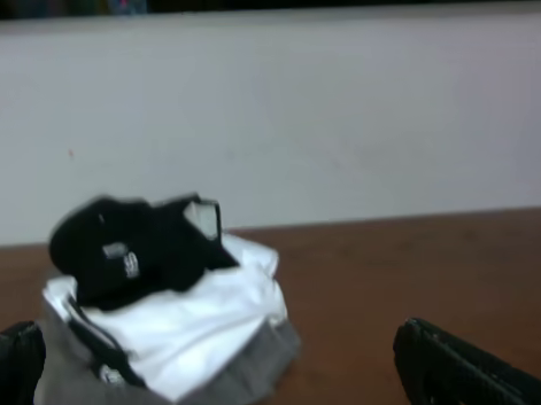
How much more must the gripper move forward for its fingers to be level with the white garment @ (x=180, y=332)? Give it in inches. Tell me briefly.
8 inches more.

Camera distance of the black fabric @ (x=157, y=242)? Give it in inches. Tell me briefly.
About 15 inches.

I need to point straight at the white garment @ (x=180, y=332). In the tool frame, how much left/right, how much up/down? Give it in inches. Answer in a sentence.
Shift 1 inch left and 7 inches down.

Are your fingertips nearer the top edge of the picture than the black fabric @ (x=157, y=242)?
No.

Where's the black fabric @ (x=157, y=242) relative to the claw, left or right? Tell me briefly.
Left, as far as I can tell.

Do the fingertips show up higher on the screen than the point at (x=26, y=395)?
Yes.

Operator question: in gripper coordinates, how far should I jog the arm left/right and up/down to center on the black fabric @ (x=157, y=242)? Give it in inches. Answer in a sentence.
It's 2 inches left and 5 inches down.

